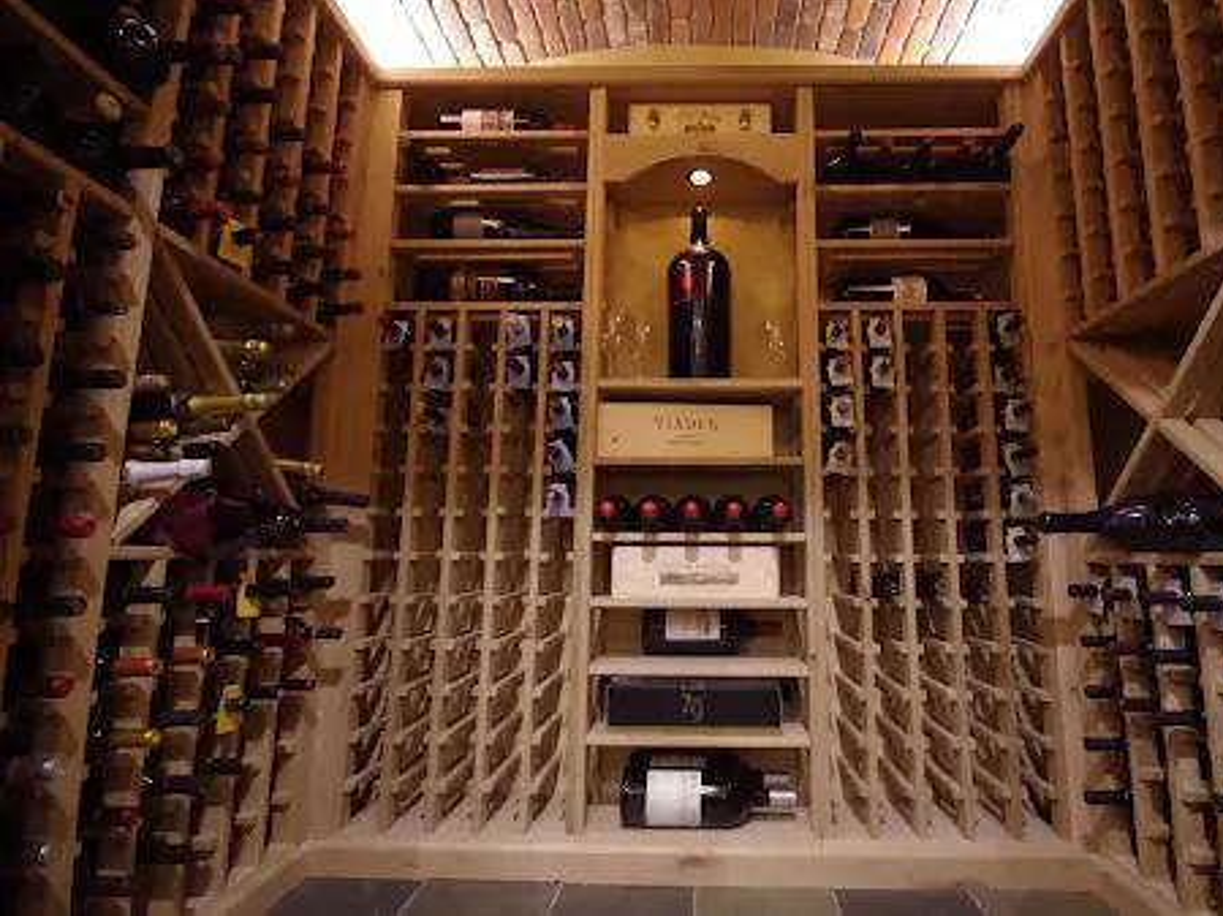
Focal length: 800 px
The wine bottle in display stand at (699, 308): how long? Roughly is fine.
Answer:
It comes to about 0.5 m.
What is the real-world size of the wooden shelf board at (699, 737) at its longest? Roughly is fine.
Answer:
Best guess, 0.5 m.
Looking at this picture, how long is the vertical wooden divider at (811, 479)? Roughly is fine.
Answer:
close to 1.9 m
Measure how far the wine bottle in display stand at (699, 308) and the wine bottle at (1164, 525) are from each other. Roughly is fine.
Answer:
Around 1.2 m.
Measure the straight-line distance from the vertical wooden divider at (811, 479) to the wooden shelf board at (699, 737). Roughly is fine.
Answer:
My estimate is 0.7 m.
